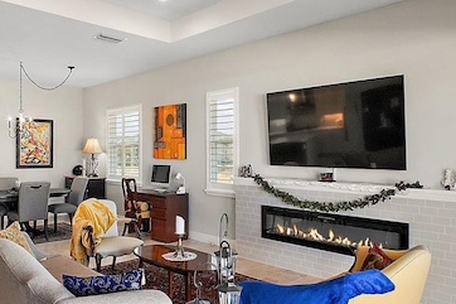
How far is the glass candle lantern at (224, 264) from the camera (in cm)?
191.6
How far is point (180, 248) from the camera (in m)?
3.705
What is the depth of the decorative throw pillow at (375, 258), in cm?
262.5
